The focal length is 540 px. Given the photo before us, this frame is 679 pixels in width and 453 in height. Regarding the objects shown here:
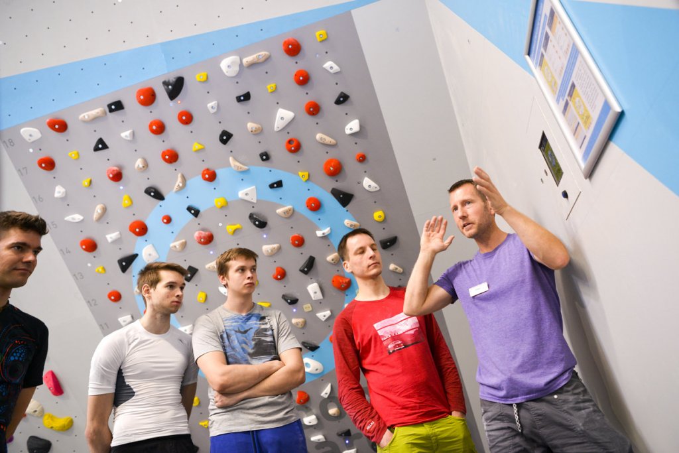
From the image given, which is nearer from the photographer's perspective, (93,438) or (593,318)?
(593,318)

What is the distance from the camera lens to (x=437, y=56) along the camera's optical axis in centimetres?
330

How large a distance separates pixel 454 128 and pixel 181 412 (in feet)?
7.21

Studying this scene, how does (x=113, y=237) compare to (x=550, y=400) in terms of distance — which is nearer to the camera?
(x=550, y=400)

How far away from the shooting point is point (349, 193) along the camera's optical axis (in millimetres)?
3348

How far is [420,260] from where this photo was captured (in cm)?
210

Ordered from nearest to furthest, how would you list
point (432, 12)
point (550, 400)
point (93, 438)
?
point (550, 400) → point (93, 438) → point (432, 12)

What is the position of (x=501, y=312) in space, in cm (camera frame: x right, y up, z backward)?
(56, -30, -188)

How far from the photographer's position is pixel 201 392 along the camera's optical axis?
3.46m

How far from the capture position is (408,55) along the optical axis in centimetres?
331

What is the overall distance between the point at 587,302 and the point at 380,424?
3.02ft

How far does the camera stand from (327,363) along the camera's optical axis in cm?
340

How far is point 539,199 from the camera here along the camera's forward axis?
210 cm

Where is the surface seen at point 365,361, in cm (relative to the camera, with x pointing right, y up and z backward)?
(11, -58, -232)

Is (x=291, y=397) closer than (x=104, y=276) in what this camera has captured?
Yes

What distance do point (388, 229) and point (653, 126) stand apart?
2.28 m

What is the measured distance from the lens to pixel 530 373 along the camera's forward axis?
5.84ft

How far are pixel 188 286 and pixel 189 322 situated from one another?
0.23m

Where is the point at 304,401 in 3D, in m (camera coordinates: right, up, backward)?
(-0.22, -1.09, -3.39)

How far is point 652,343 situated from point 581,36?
31.8 inches

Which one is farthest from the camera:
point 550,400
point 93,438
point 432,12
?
point 432,12

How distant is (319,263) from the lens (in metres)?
3.40

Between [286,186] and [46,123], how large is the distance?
1621 mm
